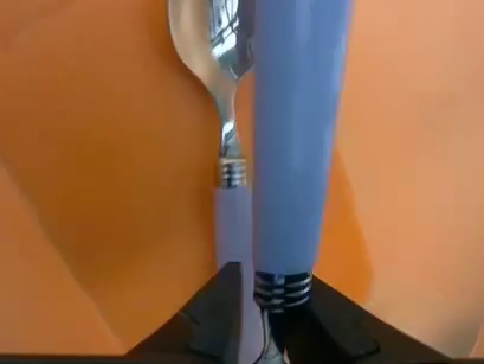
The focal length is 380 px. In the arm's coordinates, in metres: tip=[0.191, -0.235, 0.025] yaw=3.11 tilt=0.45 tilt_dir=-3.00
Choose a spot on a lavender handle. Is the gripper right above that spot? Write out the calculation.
Lavender handle: at (292, 127)
Where the gripper would land: (232, 255)
Gap right in the picture ≈ -0.012 m, after correcting for the viewing angle (in raw pixels, the point is right of the landing spot)
Gap up in the picture ≈ 0.044 m
Picture right, in the arm's axes = (cos(yaw), sin(yaw)) = (cos(3.11), sin(3.11)) = (-1.000, 0.032)
Picture up, in the arm's axes = (-sin(yaw), cos(yaw)) = (-0.032, -1.000)
Move = gap right × picture right + gap up × picture up = -0.012 × (-1.000, 0.032) + 0.044 × (-0.032, -1.000) = (0.011, -0.044) m
Target = tip + move = (0.191, -0.235) + (0.011, -0.044) = (0.202, -0.279) m
Distance to move = √(0.011² + (-0.044)²) = 0.045 m
Lined up (within 0.02 m)? 0.045 ≥ 0.02, so no
